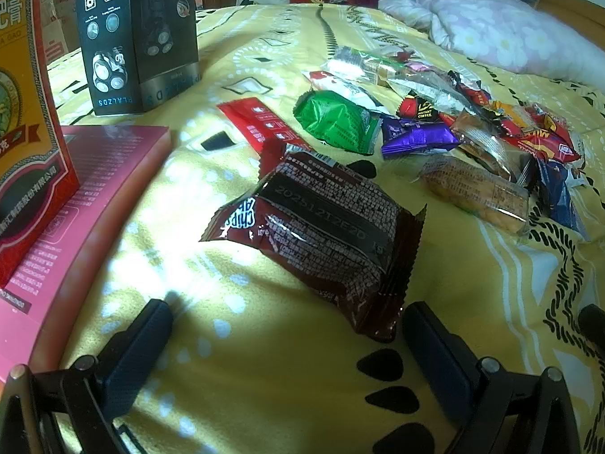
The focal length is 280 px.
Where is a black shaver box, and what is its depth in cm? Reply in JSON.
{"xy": [135, 26], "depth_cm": 15.4}
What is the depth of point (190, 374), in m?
0.090
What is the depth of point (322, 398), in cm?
8.4
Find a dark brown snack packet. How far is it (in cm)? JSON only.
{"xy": [322, 236], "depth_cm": 11.2}
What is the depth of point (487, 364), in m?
0.061
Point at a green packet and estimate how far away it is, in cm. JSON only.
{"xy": [335, 119], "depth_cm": 18.1}
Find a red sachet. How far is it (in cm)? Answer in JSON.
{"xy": [260, 122], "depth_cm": 20.2}
